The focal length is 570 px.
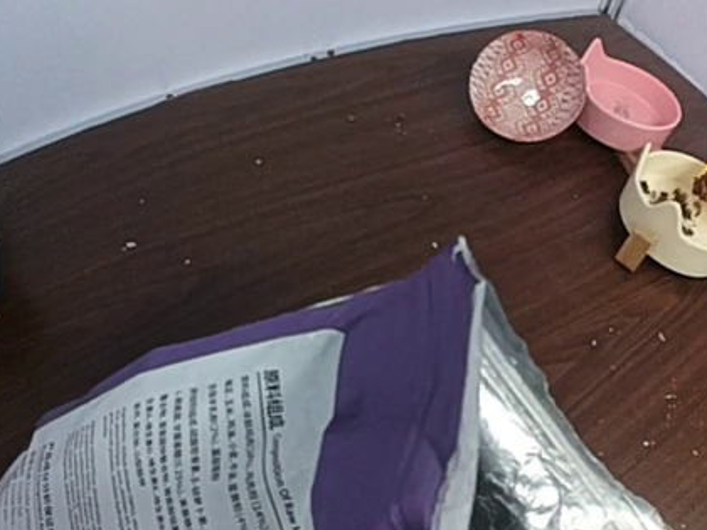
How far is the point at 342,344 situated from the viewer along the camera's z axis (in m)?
0.161

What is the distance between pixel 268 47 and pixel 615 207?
41.3cm

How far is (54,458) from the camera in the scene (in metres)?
0.170

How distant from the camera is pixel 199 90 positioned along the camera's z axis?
0.575 m

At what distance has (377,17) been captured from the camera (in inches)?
25.59

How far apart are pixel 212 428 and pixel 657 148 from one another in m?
0.538

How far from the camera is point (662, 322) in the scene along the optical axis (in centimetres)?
42.7

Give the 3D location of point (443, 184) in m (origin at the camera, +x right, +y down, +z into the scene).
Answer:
(0.081, -0.074, 0.506)

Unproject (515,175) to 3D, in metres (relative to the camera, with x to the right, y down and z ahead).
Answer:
(0.153, -0.086, 0.520)

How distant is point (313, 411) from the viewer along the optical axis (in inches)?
5.86

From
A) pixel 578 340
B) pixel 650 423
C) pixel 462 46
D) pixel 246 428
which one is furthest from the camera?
pixel 462 46

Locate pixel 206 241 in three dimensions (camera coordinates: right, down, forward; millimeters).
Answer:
(-120, -20, 452)

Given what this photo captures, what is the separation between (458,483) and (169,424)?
10.3 centimetres

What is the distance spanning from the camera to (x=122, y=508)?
15.1cm

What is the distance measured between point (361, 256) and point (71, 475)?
31.3 centimetres

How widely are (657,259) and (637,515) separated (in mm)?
362

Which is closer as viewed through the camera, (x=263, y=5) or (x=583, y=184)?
(x=583, y=184)

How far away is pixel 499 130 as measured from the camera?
21.06 inches

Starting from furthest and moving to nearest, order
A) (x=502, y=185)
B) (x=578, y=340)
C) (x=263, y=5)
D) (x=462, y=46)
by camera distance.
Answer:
1. (x=462, y=46)
2. (x=263, y=5)
3. (x=502, y=185)
4. (x=578, y=340)

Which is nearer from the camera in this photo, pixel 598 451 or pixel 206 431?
pixel 206 431

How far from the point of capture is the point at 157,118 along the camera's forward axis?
545 millimetres

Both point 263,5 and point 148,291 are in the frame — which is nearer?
point 148,291

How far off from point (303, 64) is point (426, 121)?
0.161m
